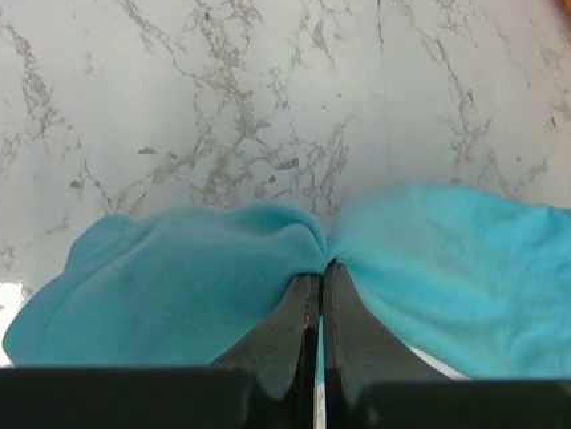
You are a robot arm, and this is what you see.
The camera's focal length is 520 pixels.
Query: From where the camera is, is the spot at pixel 129,177 the more distant one compared to the spot at pixel 310,29?
Result: No
Query: How far away from the viewer does the spot at pixel 3,56 sit? Use a full sentence.
Result: The spot at pixel 3,56 is at a depth of 42.4 cm.
Query: Of the two, the spot at pixel 77,175 and the spot at pixel 361,161, which is closest to the camera? Use a full sentence.
Result: Comparing the spot at pixel 77,175 with the spot at pixel 361,161, the nearer to the camera is the spot at pixel 77,175.
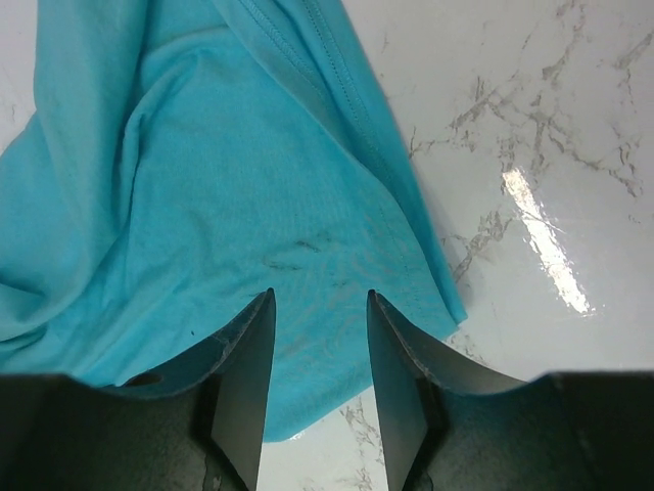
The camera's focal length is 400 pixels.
Query: From where the camera is, is the spot at pixel 516,52 the more distant one compared to the spot at pixel 315,316?
Result: No
Query: How far away from the viewer does the spot at pixel 83,123 sit? Use a full sentence.
Result: The spot at pixel 83,123 is at a depth of 22.5 cm.
Query: Of the two, the spot at pixel 344,460 and the spot at pixel 626,129, which is closest to the camera? Use a full sentence.
Result: Comparing the spot at pixel 344,460 with the spot at pixel 626,129, the nearer to the camera is the spot at pixel 626,129.
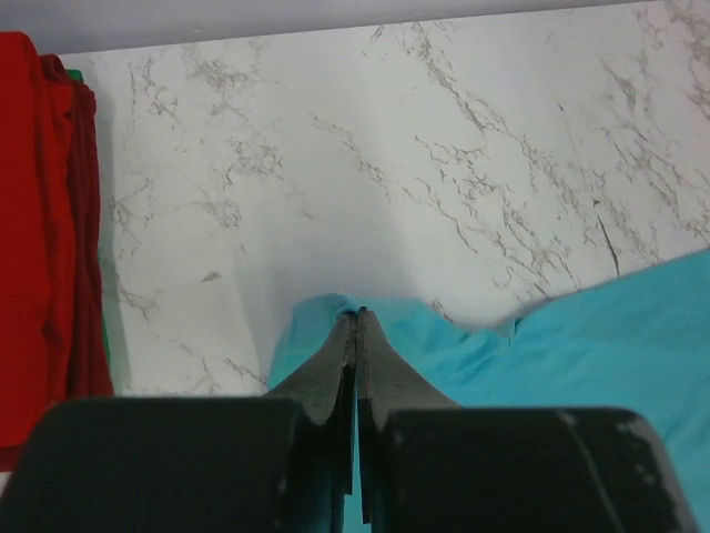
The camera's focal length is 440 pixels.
Query: From where the camera is, is the spot at pixel 666,170 the more distant one compared to the spot at pixel 561,335?
Result: Yes
Query: How far away from the viewer does the spot at pixel 436,148 sit? Use a full sentence.
Result: The spot at pixel 436,148 is at a depth of 32.7 cm.
Query: Of the two, the spot at pixel 656,97 and the spot at pixel 234,273, which is closest to the camera? Use a full sentence.
Result: Comparing the spot at pixel 656,97 with the spot at pixel 234,273, the nearer to the camera is the spot at pixel 234,273.
